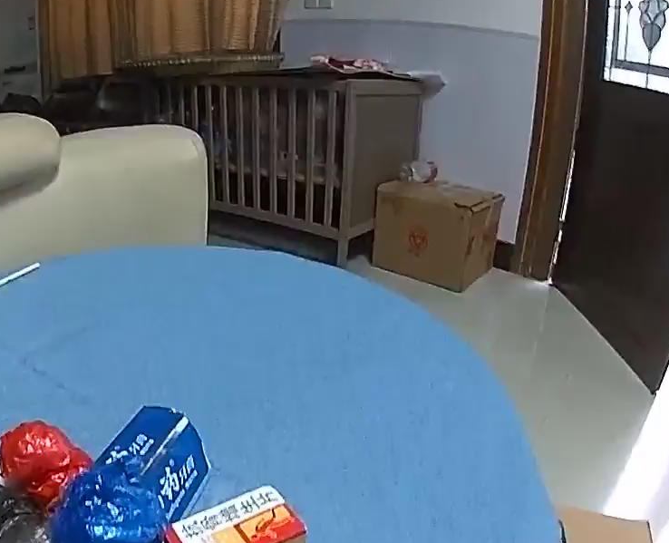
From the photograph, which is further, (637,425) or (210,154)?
(210,154)

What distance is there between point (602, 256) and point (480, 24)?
115.3 cm

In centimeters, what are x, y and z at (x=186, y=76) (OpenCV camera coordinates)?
(-65.1, -92.4, 241.3)

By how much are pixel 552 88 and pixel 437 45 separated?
0.571m

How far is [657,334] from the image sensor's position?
170.6cm

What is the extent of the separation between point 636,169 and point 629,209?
0.158m

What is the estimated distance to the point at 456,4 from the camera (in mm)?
2352

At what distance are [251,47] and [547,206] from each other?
1782mm

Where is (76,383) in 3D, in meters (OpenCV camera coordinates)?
(-0.264, 0.108, 0.520)

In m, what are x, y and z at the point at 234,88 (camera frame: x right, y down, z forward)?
(-0.411, -0.809, 2.315)

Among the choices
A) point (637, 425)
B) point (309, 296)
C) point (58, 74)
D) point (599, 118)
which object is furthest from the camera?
point (58, 74)

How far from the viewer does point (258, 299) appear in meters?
0.726

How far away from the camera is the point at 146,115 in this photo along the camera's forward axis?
2700mm

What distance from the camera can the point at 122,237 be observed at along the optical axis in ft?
3.306

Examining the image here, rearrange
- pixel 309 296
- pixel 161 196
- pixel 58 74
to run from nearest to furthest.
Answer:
pixel 309 296 < pixel 161 196 < pixel 58 74

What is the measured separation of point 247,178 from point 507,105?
1209mm

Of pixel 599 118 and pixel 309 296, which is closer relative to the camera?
pixel 309 296

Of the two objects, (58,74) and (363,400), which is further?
(58,74)

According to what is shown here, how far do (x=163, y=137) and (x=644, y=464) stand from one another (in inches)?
58.83

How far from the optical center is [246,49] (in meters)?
2.964

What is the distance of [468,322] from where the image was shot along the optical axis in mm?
2049

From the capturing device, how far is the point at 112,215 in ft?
3.215

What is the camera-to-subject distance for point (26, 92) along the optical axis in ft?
12.781
